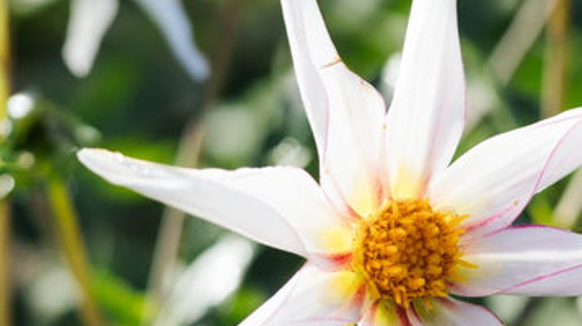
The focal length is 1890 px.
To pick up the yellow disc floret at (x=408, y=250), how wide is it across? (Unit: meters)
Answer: 0.018
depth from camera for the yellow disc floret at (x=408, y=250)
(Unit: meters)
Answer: 0.293
